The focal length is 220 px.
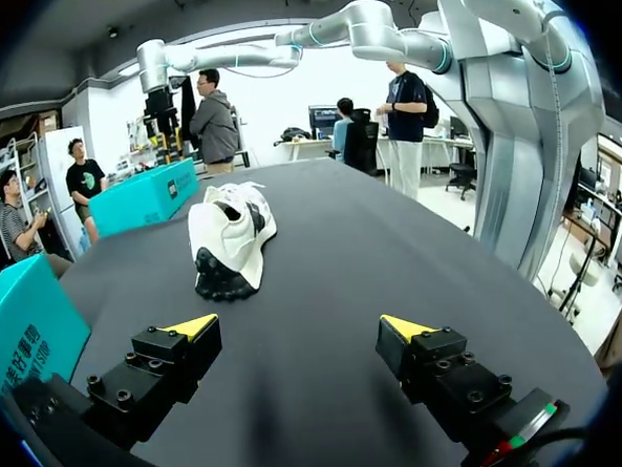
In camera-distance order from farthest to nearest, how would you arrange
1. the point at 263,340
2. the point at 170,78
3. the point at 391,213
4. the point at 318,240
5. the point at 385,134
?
the point at 385,134 > the point at 170,78 > the point at 391,213 > the point at 318,240 > the point at 263,340

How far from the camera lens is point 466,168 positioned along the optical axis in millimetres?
2569

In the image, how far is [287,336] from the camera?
0.21 metres

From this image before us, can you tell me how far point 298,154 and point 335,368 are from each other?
122.94 inches

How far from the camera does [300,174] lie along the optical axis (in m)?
0.84

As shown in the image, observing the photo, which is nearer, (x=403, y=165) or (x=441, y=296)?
(x=441, y=296)

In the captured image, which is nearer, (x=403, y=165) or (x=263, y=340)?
(x=263, y=340)

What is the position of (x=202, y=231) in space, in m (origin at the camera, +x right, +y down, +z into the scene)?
(-0.118, -0.002, 0.223)

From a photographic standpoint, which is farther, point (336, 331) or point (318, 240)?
point (318, 240)

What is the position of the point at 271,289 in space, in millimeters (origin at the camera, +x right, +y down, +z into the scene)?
(-51, 71, 275)

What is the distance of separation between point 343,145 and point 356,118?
0.34 meters

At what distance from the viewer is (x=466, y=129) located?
3363 mm

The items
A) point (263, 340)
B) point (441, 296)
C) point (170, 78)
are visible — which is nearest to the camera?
point (263, 340)

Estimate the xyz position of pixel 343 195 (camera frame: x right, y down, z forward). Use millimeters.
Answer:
(86, -99, 574)

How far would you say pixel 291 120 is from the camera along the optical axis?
2.97m

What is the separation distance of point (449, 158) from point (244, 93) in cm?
370.7

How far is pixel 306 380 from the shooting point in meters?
0.16

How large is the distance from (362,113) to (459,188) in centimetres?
220.6

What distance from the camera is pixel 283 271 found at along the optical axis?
1.007 ft

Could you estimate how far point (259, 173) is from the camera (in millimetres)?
947

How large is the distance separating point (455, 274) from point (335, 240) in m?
0.20

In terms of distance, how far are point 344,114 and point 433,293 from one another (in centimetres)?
241.0

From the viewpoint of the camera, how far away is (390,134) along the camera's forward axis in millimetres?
1794
